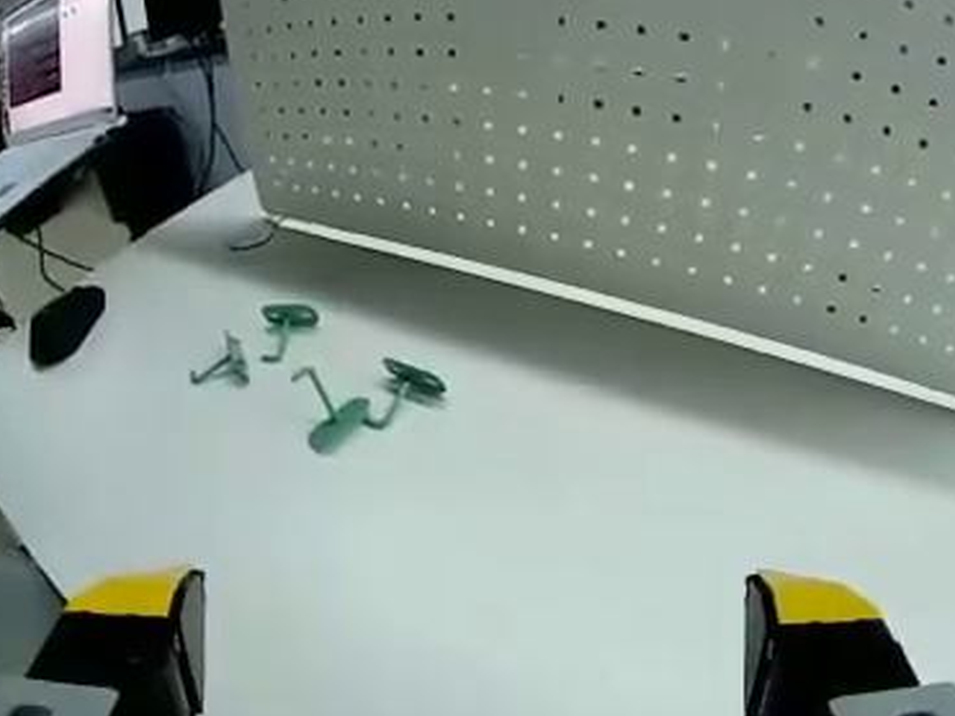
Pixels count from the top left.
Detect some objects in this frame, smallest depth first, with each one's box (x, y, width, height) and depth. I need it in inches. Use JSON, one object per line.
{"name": "green plastic hook", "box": [291, 366, 80, 87], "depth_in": 12.6}
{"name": "green plastic hook", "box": [366, 358, 82, 72], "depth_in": 13.4}
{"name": "black computer mouse", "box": [28, 286, 78, 82], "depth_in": 15.3}
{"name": "green plastic hook", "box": [263, 304, 56, 59], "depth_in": 15.6}

